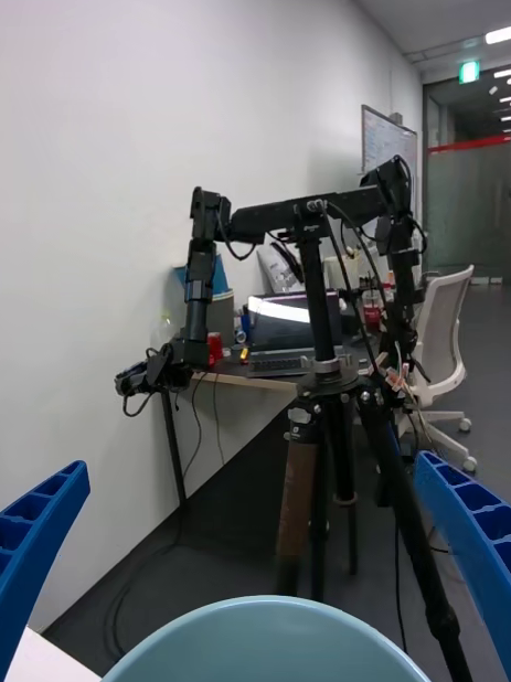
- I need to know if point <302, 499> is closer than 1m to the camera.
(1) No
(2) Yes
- (2) Yes
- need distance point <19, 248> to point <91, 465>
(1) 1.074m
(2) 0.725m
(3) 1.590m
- (2) 0.725m
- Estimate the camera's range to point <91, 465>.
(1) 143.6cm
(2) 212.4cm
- (1) 143.6cm
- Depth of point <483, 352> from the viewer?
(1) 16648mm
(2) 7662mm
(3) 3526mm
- (3) 3526mm
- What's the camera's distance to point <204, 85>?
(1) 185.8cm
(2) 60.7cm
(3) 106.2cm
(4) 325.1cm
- (1) 185.8cm
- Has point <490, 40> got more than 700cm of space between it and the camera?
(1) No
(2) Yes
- (1) No
